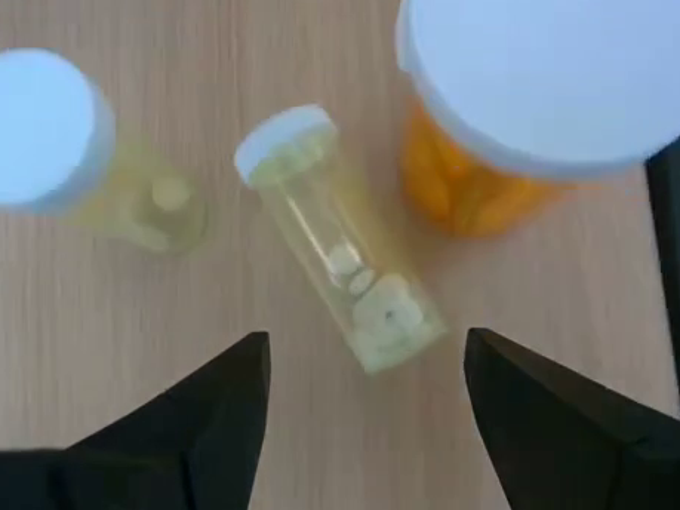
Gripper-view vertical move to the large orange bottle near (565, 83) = Up.
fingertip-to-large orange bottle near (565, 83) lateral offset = Right: 24 mm.
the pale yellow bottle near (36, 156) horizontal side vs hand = Left.
